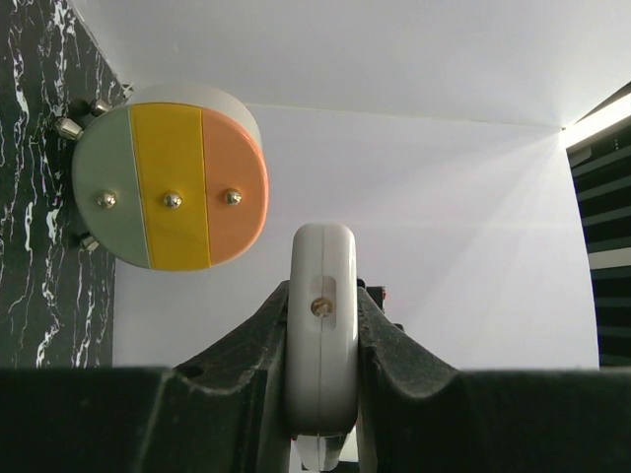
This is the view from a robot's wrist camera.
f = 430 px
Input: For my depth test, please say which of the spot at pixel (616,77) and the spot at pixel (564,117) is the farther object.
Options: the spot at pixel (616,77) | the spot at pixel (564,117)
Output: the spot at pixel (564,117)
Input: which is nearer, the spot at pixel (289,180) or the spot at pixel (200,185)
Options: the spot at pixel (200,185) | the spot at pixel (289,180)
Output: the spot at pixel (200,185)
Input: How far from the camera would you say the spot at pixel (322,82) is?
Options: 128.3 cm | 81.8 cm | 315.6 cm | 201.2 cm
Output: 81.8 cm
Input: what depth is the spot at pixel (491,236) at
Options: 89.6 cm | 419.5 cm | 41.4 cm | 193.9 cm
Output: 89.6 cm
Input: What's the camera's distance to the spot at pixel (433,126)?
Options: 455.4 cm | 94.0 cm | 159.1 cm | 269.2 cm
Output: 94.0 cm
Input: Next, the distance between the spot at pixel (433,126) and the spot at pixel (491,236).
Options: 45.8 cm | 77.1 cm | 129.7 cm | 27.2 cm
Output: 27.2 cm
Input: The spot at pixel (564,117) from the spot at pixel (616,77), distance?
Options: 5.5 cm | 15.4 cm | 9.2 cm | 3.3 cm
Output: 15.4 cm
